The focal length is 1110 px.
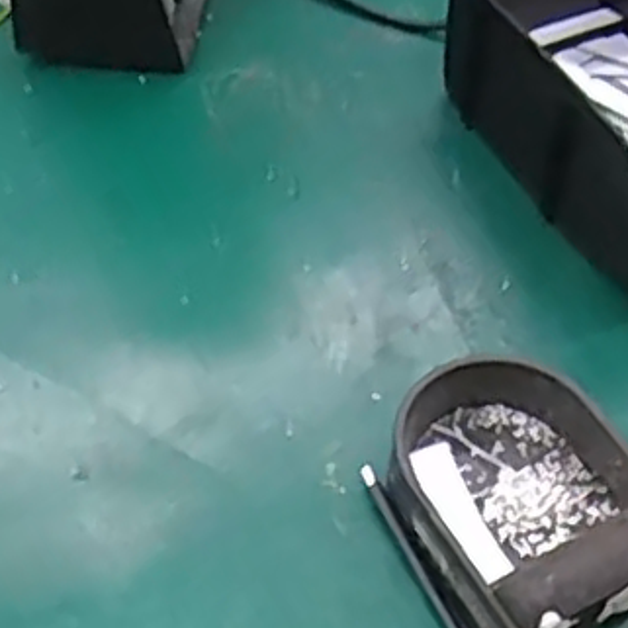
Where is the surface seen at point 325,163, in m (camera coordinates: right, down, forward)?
(0.005, -0.068, 0.500)

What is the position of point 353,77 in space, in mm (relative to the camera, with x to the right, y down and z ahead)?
(19, -113, 533)

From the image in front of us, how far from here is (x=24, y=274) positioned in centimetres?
46.3

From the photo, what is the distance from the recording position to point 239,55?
21.56 inches

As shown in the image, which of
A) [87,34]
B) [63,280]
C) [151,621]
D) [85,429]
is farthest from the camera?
[87,34]

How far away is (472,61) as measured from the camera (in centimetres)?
48.6

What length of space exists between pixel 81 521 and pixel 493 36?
0.254 m

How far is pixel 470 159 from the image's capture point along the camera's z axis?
501 millimetres

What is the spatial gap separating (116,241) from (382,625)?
0.661 feet

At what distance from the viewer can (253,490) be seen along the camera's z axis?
15.77 inches

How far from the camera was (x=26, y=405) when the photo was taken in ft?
1.391

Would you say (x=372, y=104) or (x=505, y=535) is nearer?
(x=505, y=535)

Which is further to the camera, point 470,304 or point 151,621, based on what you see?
point 470,304

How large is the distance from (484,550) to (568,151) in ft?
0.539

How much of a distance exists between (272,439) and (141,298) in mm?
87

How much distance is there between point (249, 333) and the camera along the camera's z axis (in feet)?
1.445

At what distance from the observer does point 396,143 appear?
0.506m

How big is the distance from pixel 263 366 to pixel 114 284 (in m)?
0.076

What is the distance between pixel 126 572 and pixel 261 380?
90mm

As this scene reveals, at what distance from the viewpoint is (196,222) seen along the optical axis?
0.481m

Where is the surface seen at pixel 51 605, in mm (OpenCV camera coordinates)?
(-88, 97, 373)

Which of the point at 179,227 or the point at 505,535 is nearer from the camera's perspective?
the point at 505,535

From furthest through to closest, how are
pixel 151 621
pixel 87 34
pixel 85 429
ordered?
pixel 87 34 → pixel 85 429 → pixel 151 621
